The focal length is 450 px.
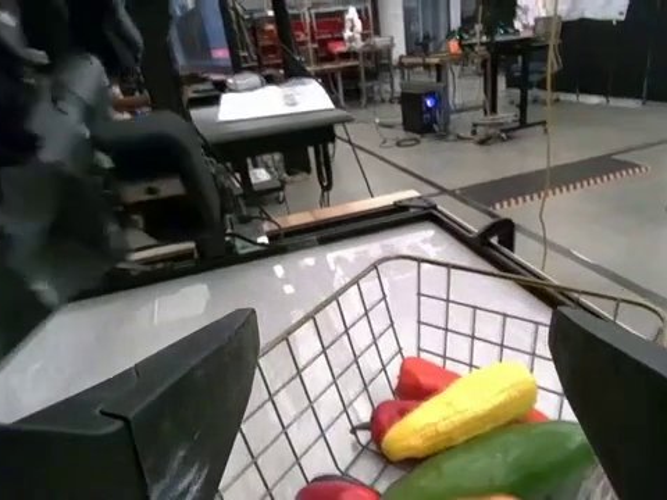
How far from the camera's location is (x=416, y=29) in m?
4.94

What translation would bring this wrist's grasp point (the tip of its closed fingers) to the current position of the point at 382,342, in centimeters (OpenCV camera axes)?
(3.7, 8.1, 37.8)

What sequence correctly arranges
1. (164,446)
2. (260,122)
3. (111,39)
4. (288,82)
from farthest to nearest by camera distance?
(288,82), (260,122), (111,39), (164,446)

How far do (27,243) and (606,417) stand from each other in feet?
0.66

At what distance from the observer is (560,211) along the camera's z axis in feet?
9.08

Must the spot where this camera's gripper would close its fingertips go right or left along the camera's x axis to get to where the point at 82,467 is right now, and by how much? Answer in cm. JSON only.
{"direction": "left", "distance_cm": 4.6}

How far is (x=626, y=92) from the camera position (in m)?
4.74

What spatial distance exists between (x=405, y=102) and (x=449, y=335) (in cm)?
471.8

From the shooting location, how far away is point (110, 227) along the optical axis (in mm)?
210

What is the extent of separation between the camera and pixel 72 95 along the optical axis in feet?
0.76

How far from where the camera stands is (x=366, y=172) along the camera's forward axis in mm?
3885

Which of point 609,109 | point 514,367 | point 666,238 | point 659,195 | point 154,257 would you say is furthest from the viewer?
point 609,109

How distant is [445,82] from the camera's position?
4.66 m

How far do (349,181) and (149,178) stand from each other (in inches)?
136.71

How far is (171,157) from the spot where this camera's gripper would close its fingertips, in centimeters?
15.0

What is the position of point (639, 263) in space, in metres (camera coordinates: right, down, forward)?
(1.515, 0.065, 2.118)

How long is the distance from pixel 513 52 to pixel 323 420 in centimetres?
479.1

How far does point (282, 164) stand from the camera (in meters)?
3.68

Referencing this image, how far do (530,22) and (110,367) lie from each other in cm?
491.3

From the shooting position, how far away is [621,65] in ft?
15.33

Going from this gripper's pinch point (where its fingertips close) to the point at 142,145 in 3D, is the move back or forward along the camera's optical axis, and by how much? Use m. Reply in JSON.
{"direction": "forward", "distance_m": 0.094}

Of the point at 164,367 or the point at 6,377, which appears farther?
the point at 6,377

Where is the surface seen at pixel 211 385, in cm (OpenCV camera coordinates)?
(-2.2, 2.4, 8.2)

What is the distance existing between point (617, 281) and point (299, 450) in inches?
83.09

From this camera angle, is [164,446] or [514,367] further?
[514,367]

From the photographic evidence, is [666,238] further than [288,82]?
Yes

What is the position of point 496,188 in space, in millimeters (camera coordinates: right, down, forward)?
(1183, -447, 3188)
